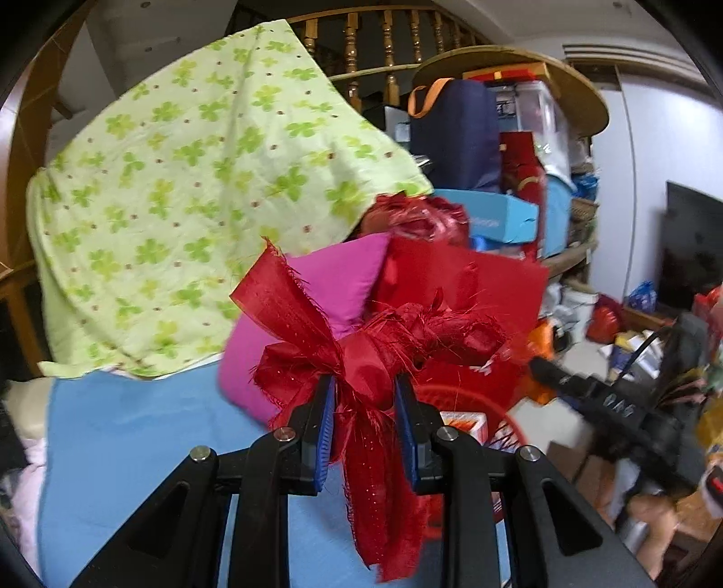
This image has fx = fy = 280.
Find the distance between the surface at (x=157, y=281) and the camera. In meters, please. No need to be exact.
Close to 0.77 meters.
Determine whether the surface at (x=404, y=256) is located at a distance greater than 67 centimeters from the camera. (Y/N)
N.
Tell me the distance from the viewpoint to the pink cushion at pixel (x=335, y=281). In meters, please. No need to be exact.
The depth is 0.44 meters.
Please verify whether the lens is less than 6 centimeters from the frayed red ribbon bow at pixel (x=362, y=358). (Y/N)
N.
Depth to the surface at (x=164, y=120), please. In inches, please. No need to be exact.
The surface at (x=164, y=120) sits about 25 inches away.
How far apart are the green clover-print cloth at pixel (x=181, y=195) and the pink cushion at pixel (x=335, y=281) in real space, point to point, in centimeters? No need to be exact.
It's about 77 centimeters.
